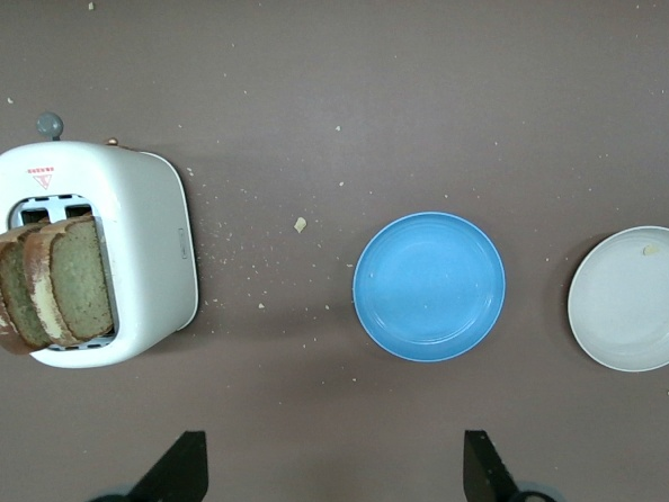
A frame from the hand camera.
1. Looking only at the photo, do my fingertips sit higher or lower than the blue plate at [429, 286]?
The fingertips are lower in the photo.
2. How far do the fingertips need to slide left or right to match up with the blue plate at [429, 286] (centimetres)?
Compared with the fingertips, the blue plate at [429, 286] sits off to the side by 9.7 cm right.
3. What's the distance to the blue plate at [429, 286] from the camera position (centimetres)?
Relative to the camera, the blue plate at [429, 286] sits at a depth of 58.3 cm.
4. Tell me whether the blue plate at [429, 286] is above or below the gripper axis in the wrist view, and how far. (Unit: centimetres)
Aligning the fingers with the blue plate at [429, 286], as seen in the wrist camera, takes a vertical move of 1.0 cm up.
